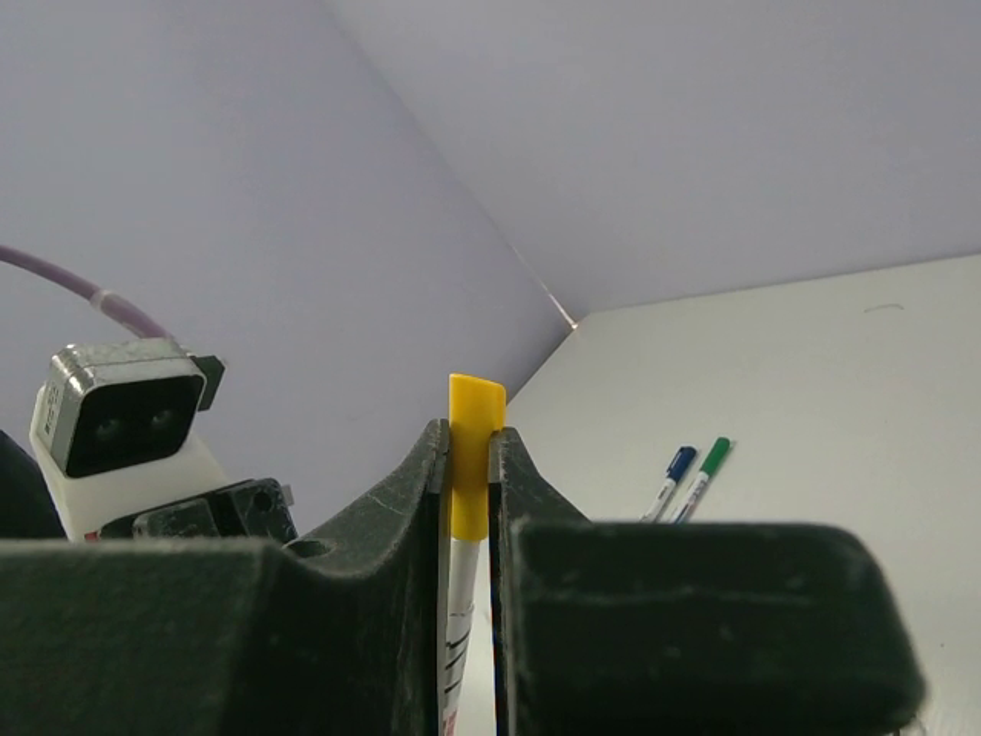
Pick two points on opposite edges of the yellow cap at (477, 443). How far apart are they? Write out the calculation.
True size ≈ 4.0 cm
Endpoints: (477, 379), (477, 540)
Size in pixels = 540 − 379 = 161 px
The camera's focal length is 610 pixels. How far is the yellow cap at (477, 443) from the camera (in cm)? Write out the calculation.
Distance from the camera = focal length × true size / size in pixels = 610 × 4.0 / 161 = 15.2 cm
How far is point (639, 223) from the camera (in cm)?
78.6
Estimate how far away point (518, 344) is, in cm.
101.1
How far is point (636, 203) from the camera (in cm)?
76.5
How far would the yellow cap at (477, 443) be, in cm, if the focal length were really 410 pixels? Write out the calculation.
Distance from the camera = focal length × true size / size in pixels = 410 × 4.0 / 161 = 10.2 cm
